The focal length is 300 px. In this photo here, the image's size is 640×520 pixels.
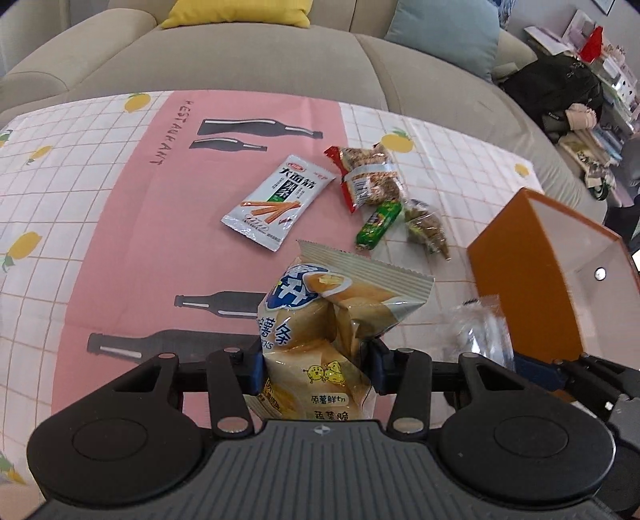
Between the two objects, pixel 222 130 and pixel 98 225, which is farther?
pixel 222 130

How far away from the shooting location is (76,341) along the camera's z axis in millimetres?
188

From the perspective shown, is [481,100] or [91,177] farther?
[481,100]

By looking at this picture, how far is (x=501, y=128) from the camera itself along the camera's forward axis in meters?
0.613

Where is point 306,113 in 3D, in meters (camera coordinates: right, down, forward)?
(-0.023, -0.239, 0.422)

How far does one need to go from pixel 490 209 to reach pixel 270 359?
425mm

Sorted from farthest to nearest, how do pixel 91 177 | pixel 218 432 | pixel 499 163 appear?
1. pixel 499 163
2. pixel 91 177
3. pixel 218 432

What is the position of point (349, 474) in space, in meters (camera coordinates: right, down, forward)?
(0.005, 0.039, 0.047)

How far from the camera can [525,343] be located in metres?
0.226

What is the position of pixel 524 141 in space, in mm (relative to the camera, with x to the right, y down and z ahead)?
(556, -346, 627)

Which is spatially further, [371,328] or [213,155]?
[213,155]

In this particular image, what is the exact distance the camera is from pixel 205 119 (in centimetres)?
37.0

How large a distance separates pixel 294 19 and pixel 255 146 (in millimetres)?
633

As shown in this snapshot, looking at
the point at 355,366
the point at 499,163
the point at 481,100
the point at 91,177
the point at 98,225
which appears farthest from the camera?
the point at 481,100

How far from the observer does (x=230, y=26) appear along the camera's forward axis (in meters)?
0.592

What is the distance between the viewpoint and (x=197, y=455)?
4.8cm

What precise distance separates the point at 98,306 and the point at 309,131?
347 mm

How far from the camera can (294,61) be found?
0.525 m

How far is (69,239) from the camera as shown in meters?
0.232

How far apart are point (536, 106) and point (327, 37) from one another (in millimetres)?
779

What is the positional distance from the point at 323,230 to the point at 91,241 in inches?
9.67

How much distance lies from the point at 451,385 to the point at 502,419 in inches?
1.14

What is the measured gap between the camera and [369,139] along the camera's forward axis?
1.380 ft
